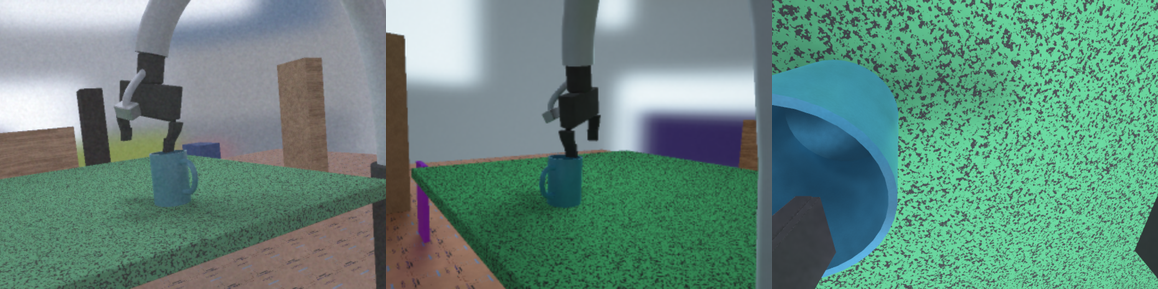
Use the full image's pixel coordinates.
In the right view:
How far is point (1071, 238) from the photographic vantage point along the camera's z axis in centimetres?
26.5

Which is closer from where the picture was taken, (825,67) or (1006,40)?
(825,67)

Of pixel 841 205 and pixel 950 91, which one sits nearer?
pixel 841 205

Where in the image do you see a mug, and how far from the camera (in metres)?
[834, 153], 0.158 metres

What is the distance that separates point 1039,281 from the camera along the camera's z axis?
284mm

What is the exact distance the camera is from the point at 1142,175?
0.252m

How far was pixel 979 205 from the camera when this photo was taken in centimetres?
21.3

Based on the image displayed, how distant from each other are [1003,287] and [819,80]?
0.926 feet

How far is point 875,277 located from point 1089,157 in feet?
0.748

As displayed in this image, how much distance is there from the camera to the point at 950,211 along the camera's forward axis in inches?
8.17

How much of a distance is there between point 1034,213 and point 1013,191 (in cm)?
4.0

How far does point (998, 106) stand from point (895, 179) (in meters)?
0.118

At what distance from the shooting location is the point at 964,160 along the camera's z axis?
19.0 cm

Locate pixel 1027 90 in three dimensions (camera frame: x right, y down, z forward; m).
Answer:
(0.047, -0.041, 0.178)

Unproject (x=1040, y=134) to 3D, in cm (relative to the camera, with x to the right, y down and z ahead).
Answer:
(6.3, -0.8, 19.8)

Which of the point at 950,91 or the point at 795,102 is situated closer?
the point at 795,102

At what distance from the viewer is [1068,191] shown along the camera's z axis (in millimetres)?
234

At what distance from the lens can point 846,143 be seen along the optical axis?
0.516 ft
